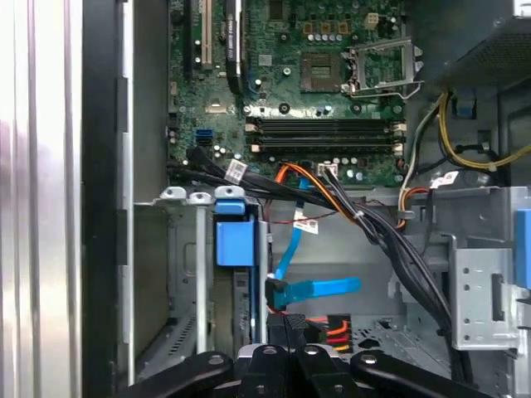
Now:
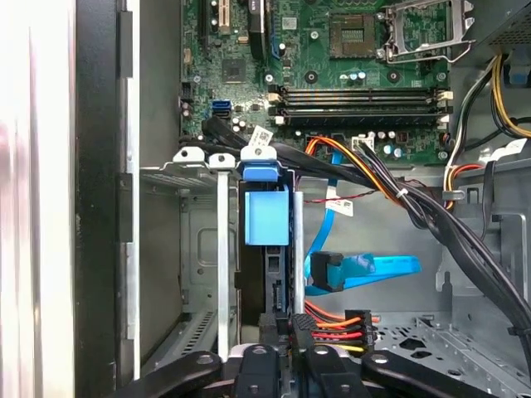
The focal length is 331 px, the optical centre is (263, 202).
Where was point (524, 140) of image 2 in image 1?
[456, 173]
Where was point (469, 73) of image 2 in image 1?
[422, 105]
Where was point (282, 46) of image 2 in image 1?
[258, 82]
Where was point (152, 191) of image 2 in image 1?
[143, 214]
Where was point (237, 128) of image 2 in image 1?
[218, 154]
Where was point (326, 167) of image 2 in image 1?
[293, 193]
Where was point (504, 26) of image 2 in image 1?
[443, 73]
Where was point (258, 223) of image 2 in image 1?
[228, 248]
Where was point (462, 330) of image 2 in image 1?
[413, 331]
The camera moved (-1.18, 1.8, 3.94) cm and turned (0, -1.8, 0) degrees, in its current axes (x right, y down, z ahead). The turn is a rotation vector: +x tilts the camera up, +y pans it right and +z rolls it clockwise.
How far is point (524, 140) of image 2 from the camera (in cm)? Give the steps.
Match in image 1: (456, 173)
Lens distortion: small
Corrected for the turn = (456, 173) rotated by (0, 1.8, 0) degrees = (470, 172)
Disparity in x = 470 - 524 = -54 px
Pixels from centre = 470 - 263 = 207 px
Depth = (focal length · move right - pixels from centre · move ahead) / disparity = (331 · (-1.18) - 207 · 3.94) / (-54) = (-390.58 - 815.58) / (-54) = -1206.16 / (-54) = 22.3 cm
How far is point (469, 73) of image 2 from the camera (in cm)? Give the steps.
Match in image 1: (422, 105)
Lens distortion: small
Corrected for the turn = (422, 105) rotated by (0, 1.8, 0) degrees = (435, 103)
Disparity in x = 435 - 469 = -34 px
Pixels from centre = 435 - 263 = 172 px
Depth = (focal length · move right - pixels from centre · move ahead) / disparity = (331 · (-1.18) - 172 · 3.94) / (-34) = (-390.58 - 677.68) / (-34) = -1068.26 / (-34) = 31.4 cm
